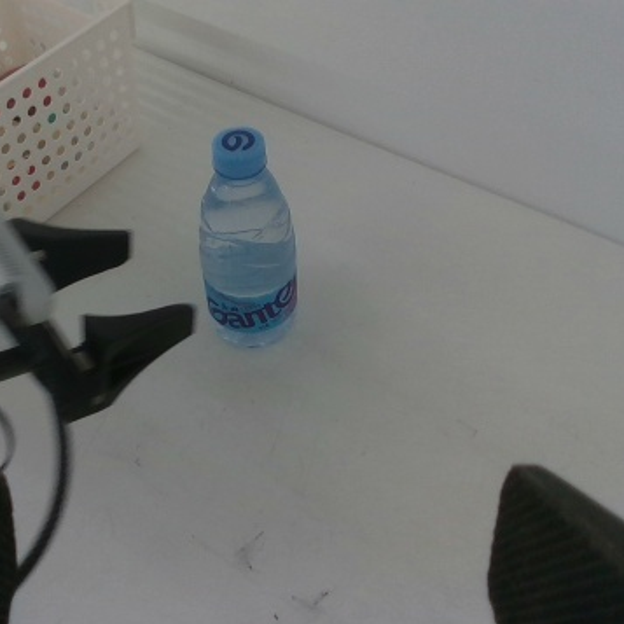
Teleop here, how wide is the bottle so I can set the jaws?
Answer:
61 millimetres
What's the z-distance of the bottle from the camera?
Answer:
492 millimetres
